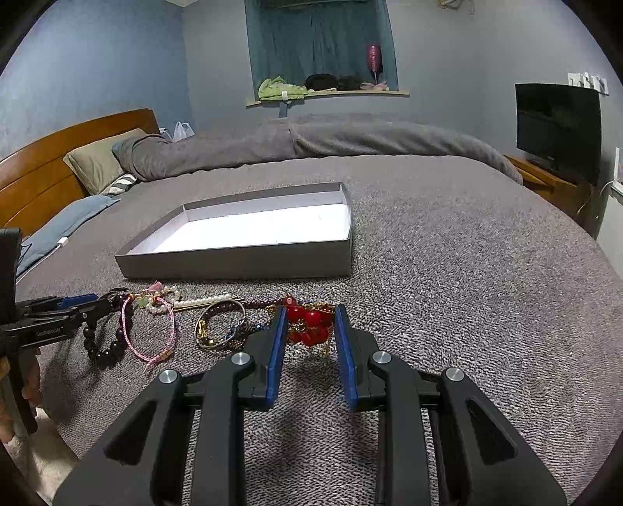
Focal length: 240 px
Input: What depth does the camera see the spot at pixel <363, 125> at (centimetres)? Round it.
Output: 73cm
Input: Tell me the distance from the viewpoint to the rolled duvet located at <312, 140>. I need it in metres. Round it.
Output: 0.76m
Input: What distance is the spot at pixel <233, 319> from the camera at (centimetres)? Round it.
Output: 19cm
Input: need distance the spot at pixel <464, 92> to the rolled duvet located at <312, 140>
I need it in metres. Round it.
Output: 2.14m
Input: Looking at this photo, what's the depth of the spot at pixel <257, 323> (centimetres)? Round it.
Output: 18cm
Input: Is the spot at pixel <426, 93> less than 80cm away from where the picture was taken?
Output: nope
